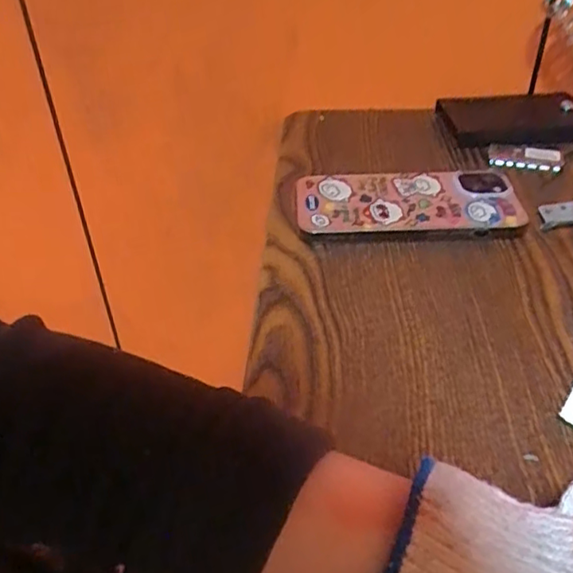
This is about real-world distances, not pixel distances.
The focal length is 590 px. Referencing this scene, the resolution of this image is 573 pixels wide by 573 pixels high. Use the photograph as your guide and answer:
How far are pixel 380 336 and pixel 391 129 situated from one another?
20.8 centimetres

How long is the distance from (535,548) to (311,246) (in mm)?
209

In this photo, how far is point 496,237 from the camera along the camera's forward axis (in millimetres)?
344

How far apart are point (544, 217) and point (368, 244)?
10.8 centimetres

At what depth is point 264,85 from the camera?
18.91 inches

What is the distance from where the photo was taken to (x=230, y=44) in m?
0.386

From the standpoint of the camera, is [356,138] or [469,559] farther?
[356,138]

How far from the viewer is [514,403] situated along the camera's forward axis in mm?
263

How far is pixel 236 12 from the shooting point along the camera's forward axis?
0.347m

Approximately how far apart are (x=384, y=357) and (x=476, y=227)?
0.113m

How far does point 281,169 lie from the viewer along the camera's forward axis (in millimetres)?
404

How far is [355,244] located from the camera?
1.134 ft

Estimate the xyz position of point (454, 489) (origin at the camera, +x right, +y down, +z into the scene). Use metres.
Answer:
(0.052, 0.062, 0.183)

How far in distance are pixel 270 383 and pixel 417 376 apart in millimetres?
68

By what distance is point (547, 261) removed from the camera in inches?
13.06

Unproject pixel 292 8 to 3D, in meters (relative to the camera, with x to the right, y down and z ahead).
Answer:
(0.004, -0.194, 0.414)

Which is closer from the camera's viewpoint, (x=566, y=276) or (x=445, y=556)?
(x=445, y=556)

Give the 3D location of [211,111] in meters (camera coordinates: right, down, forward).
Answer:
(-0.058, -0.135, 0.459)

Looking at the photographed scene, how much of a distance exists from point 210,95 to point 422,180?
16.7cm

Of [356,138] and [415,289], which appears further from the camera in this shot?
[356,138]

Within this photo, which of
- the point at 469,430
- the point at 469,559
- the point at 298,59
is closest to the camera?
the point at 469,559

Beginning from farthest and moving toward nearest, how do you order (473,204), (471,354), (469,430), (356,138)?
1. (356,138)
2. (473,204)
3. (471,354)
4. (469,430)

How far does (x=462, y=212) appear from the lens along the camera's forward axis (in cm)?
35.3
